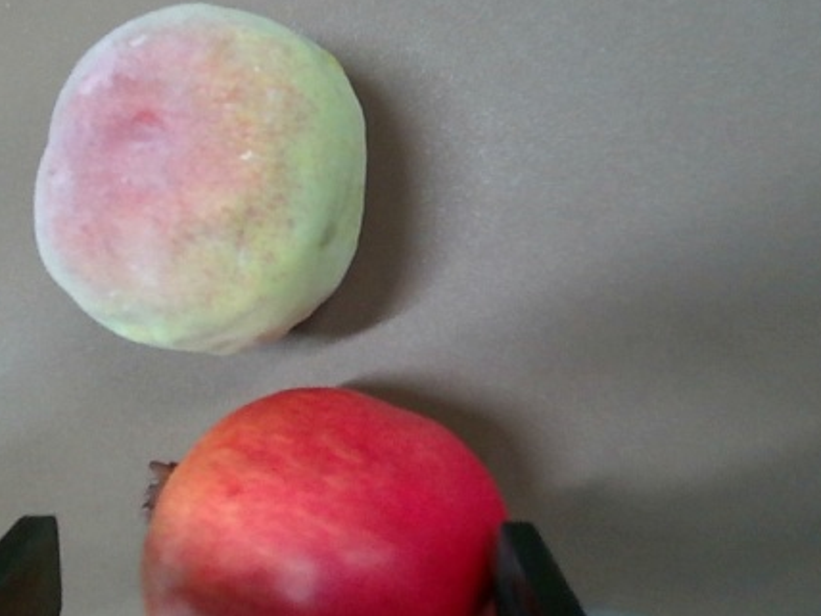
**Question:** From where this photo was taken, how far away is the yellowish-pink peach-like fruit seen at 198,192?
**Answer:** Around 139 mm

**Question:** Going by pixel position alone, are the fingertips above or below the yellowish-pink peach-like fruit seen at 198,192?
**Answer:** Below

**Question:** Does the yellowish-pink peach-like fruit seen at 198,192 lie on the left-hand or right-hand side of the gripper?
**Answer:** Left

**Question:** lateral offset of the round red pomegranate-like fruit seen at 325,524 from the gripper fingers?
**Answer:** Right: 9 mm

